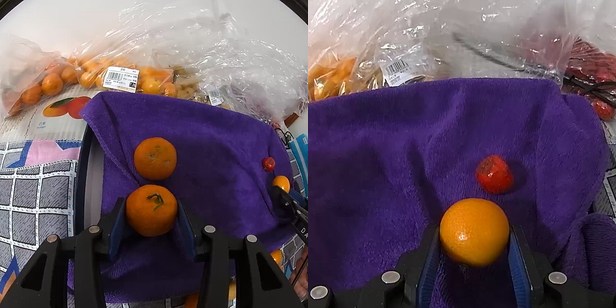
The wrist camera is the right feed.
ok so the small red fruit @ (494, 175) and the towel @ (391, 147), which one is further away from the camera in this shot
A. the small red fruit B. the towel
B
Estimate the small red fruit @ (494, 175)'s real width, not how big it looks in the image.
A. 0.003m B. 0.011m C. 0.022m D. 0.005m
C
